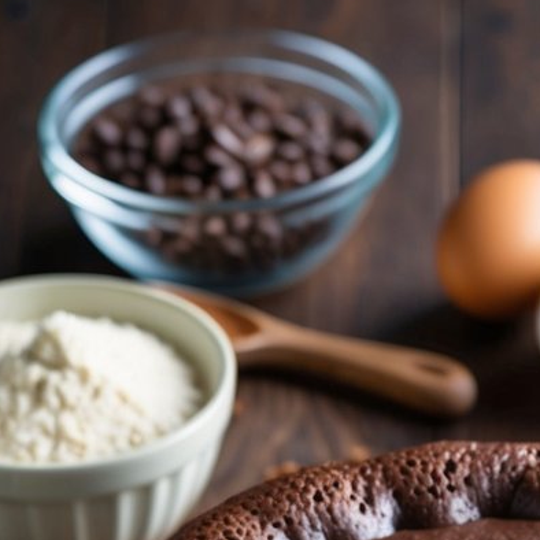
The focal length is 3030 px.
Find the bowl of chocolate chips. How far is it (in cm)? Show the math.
Position in the image: (218, 154)
Endpoints: (41, 161), (395, 144)
Span in pixels = sqrt((395 - 41)^2 + (161 - 144)^2) = 354 px
Real span: about 13.3 cm
Distance from the camera = focal length * real span / span in pixels = 3030 * 13.3 / 354 = 113.8 cm
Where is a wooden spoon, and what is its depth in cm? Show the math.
Position in the image: (341, 359)
Endpoints: (165, 285), (474, 399)
Span in pixels = sqrt((474 - 165)^2 + (399 - 285)^2) = 329 px
Real span: about 12.0 cm
Distance from the camera = focal length * real span / span in pixels = 3030 * 12.0 / 329 = 110.5 cm
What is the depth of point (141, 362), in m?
1.025
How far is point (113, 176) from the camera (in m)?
1.128
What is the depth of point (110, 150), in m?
1.137
